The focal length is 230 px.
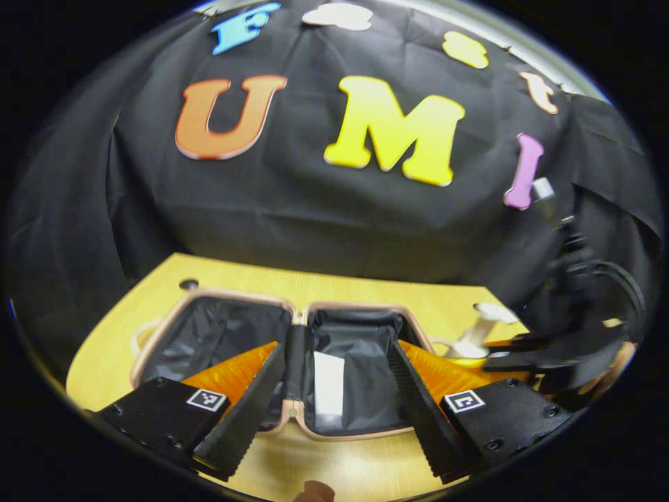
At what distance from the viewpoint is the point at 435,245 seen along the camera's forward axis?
583mm

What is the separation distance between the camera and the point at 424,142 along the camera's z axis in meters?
0.447

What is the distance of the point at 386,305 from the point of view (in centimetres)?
43.1

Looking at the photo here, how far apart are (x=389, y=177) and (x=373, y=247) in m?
0.212

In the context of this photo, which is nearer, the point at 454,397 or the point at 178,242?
the point at 454,397

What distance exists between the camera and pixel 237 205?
0.502 metres

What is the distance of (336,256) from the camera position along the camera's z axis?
588 millimetres

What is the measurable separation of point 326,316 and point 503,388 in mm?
380

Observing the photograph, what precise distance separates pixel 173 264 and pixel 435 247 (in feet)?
2.492

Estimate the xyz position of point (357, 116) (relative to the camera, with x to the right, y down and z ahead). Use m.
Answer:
(0.050, -0.353, 0.420)

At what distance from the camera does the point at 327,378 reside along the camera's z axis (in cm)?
29.8

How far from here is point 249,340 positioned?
311 millimetres

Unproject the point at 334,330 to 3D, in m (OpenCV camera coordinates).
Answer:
(0.000, 0.179, 0.412)

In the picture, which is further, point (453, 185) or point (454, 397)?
point (453, 185)

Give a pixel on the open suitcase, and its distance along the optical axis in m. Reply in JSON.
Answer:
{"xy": [289, 327], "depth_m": 0.346}

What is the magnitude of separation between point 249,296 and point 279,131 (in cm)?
41.5

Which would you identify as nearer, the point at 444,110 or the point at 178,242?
the point at 444,110

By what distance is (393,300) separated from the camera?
553 mm
